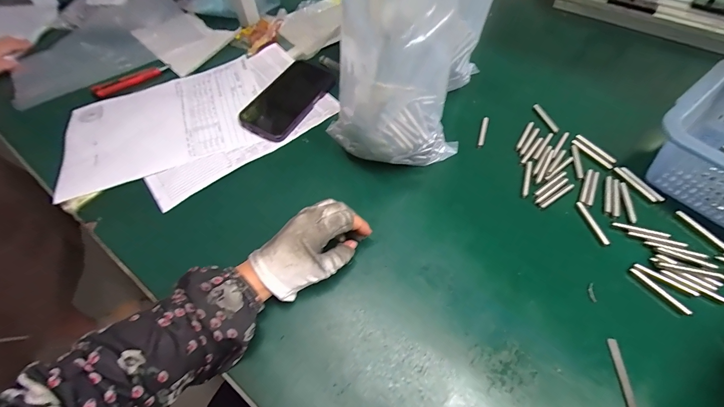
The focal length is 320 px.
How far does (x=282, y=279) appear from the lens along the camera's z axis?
0.312 m

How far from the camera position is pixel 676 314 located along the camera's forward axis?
12.82 inches

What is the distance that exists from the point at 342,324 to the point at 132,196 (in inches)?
12.97

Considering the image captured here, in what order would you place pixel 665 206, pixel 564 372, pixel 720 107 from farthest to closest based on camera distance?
pixel 720 107 → pixel 665 206 → pixel 564 372

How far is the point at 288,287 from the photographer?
1.042 ft

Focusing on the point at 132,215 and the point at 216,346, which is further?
the point at 132,215

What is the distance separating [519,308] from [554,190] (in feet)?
0.544

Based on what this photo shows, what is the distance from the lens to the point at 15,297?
53.8 centimetres

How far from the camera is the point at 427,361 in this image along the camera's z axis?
0.307 m

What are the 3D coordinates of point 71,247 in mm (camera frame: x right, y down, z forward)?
(-553, 84, 615)

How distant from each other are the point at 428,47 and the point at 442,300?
0.811 ft

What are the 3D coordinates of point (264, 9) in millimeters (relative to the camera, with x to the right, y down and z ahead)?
(-206, -408, 677)

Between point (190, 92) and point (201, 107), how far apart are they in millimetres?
55

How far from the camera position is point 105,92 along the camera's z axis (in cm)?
55.5

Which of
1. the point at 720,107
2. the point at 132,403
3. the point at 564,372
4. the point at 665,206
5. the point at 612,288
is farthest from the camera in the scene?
the point at 720,107

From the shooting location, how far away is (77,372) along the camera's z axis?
23.9 cm

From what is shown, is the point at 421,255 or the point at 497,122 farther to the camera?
the point at 497,122

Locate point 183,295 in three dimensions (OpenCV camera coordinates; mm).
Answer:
(-160, 83, 291)

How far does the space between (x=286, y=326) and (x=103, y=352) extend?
0.146 meters

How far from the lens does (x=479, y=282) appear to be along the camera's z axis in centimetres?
34.4

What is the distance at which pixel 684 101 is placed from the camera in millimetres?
356

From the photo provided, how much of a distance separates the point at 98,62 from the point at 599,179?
0.857 metres

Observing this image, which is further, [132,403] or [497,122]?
[497,122]
